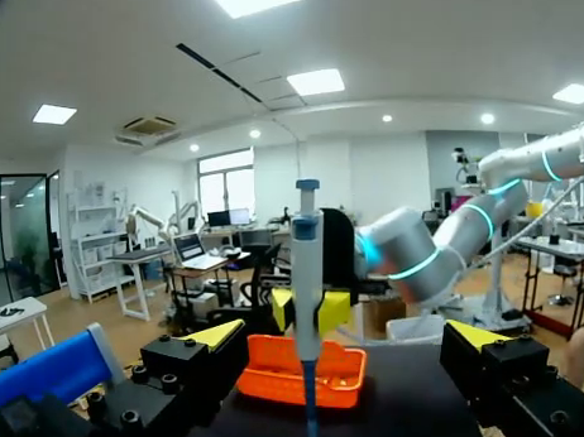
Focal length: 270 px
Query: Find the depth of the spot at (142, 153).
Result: 4695 mm
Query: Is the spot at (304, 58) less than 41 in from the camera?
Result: No
